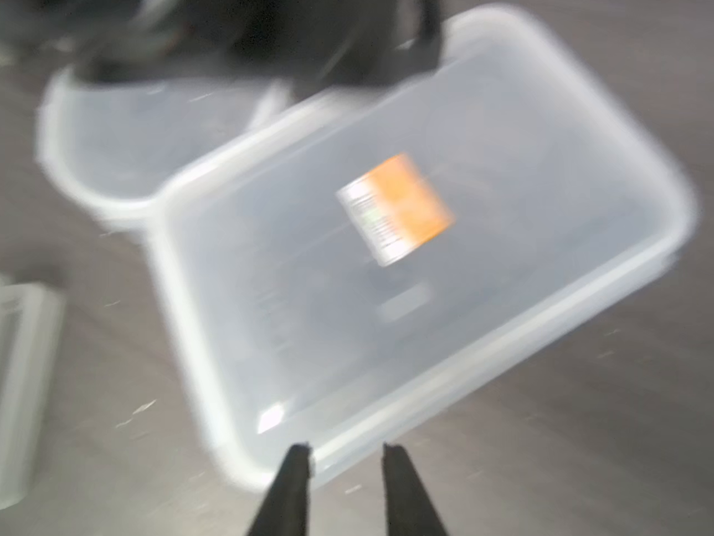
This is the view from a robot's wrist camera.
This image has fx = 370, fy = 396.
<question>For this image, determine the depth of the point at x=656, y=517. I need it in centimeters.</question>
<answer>I'd say 20.5 cm.</answer>
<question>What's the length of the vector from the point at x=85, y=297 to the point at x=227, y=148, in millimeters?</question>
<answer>~201 mm</answer>
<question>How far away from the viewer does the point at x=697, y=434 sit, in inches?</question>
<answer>It's about 8.4 in away.</answer>
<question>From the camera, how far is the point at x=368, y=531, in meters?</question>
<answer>It's 0.225 m away.</answer>
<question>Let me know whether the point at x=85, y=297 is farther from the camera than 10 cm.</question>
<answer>yes</answer>
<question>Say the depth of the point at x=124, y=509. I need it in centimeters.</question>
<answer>I'd estimate 24.8 cm.</answer>
